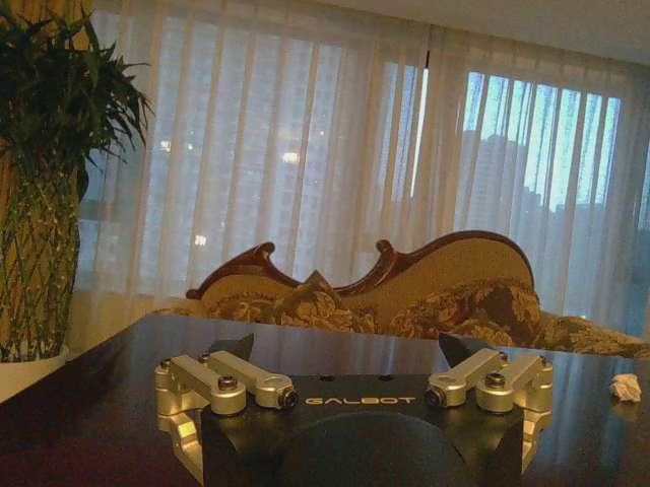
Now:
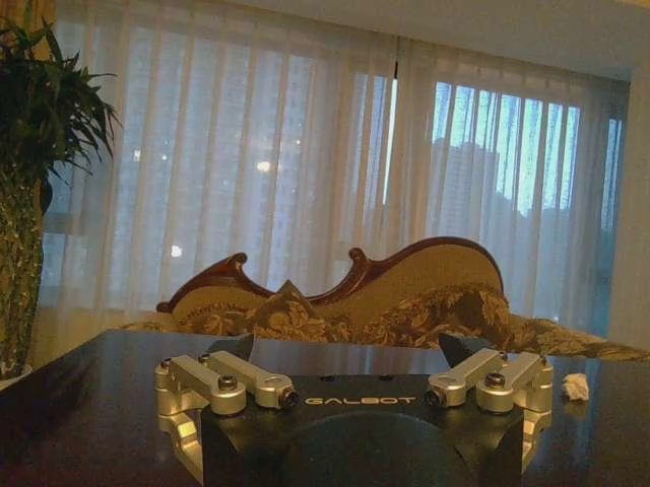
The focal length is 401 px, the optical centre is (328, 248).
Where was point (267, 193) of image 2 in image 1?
[294, 183]
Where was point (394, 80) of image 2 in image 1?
[425, 70]
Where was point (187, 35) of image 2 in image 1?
[218, 24]
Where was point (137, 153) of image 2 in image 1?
[165, 143]
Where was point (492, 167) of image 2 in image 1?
[524, 161]
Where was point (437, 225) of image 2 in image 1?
[466, 219]
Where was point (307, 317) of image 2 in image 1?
[334, 307]
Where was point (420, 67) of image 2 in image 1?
[453, 56]
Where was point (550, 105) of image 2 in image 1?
[589, 95]
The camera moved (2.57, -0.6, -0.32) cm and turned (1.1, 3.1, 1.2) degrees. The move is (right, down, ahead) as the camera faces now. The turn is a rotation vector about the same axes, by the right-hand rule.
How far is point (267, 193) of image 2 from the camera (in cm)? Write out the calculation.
Same point in image 1: (294, 183)
Lens distortion: small
Corrected for the turn = (294, 183) rotated by (-1.1, -3.1, -1.2) degrees = (271, 191)
Disparity in x = 271 - 267 = 4 px, too small to triangulate
Depth ≈ 243.6 cm
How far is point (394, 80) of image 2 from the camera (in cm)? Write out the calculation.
Same point in image 1: (425, 70)
Lens distortion: small
Corrected for the turn = (425, 70) rotated by (-1.1, -3.1, -1.2) degrees = (398, 79)
Disparity in x = 398 - 394 = 4 px, too small to triangulate
Depth ≈ 257.7 cm
